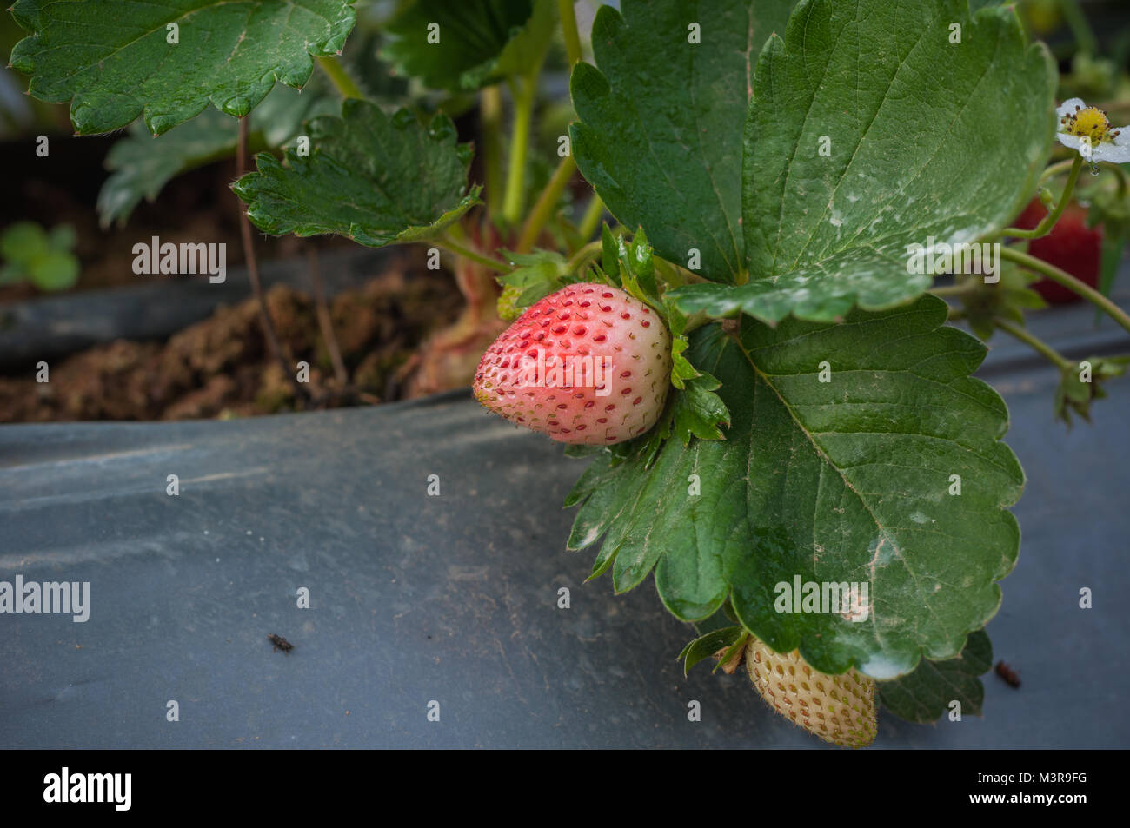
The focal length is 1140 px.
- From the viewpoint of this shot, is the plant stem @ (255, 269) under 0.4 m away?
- yes
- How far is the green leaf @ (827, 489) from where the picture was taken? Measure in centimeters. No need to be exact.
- 18 cm
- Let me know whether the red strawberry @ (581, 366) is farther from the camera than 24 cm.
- no
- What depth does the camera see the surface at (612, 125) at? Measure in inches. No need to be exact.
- 8 in
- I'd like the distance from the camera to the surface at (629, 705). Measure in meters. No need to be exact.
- 0.21 m
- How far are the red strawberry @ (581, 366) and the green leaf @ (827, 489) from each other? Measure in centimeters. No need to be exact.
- 4 cm
